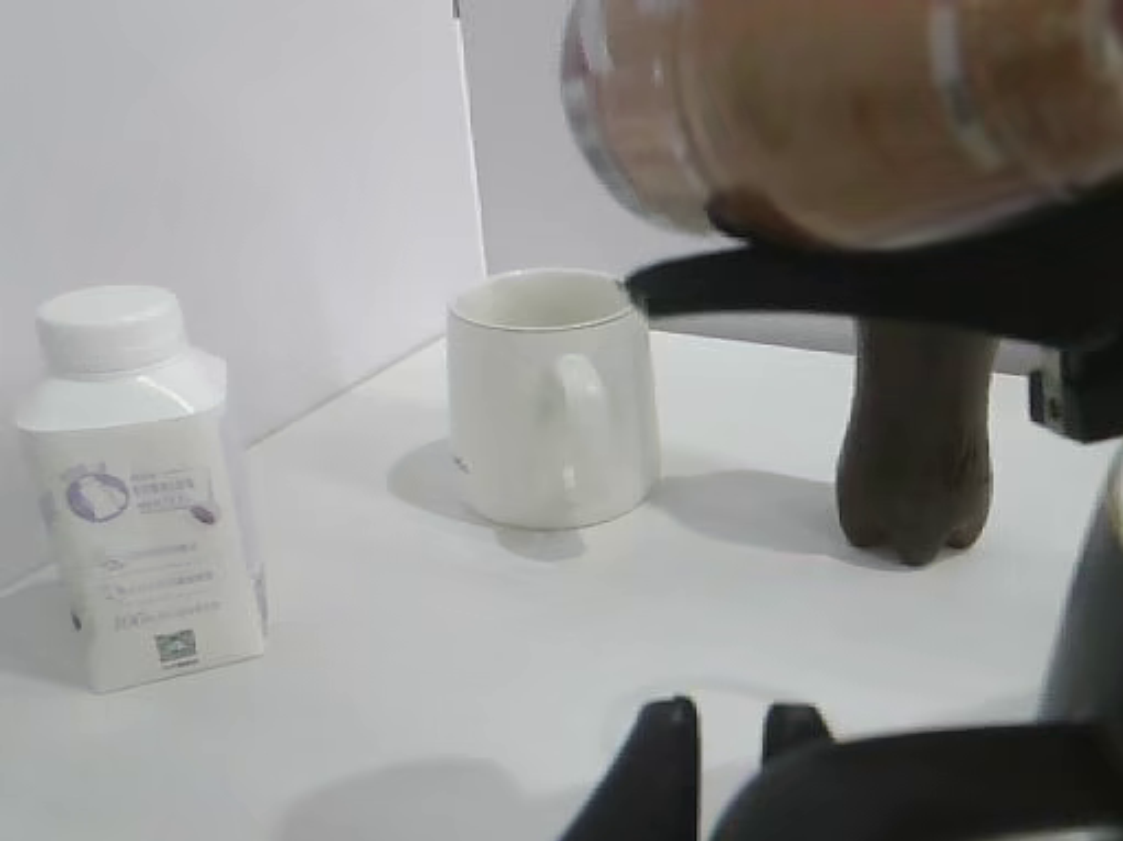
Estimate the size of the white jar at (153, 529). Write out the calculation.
Actual size ~ 12.5 cm
Edges: (97, 289), (187, 671)
Apparent size = sqrt((187 - 97)**2 + (671 - 289)**2) = 392 px
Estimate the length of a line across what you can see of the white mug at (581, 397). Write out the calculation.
Actual size ~ 8.3 cm
Edges: (451, 403), (653, 395)
Apparent size = sqrt((653 - 451)**2 + (403 - 395)**2) = 202 px
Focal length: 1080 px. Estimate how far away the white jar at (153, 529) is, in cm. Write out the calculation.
Depth = focal length * actual size / apparent size = 1080 * 12.5 / 392 = 34.4 cm
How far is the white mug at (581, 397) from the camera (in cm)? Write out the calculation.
Depth = focal length * actual size / apparent size = 1080 * 8.3 / 202 = 44.4 cm
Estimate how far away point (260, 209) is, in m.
0.509
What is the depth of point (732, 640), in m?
0.382
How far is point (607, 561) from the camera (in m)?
0.429
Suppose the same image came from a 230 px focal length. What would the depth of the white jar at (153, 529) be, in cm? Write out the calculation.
Depth = focal length * actual size / apparent size = 230 * 12.5 / 392 = 7.3 cm
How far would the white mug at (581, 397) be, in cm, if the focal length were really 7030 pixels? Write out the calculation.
Depth = focal length * actual size / apparent size = 7030 * 8.3 / 202 = 288.9 cm
